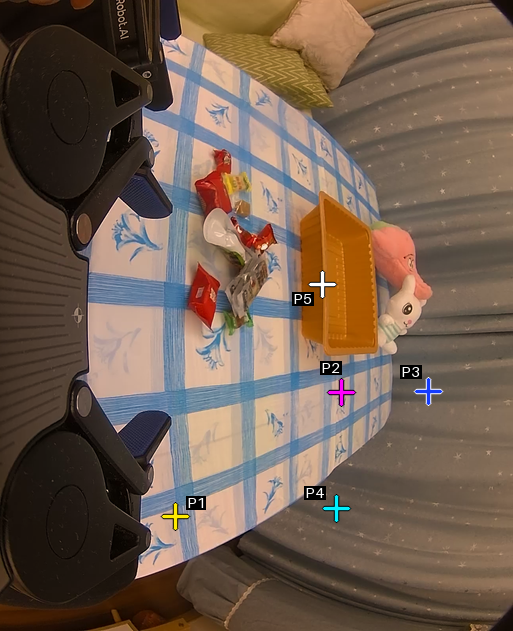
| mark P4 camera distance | 100.0 centimetres. |
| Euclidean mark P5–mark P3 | 68.6 centimetres. |
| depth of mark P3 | 80.4 centimetres. |
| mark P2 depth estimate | 57.7 centimetres. |
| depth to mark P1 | 28.3 centimetres. |
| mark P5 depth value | 43.5 centimetres. |
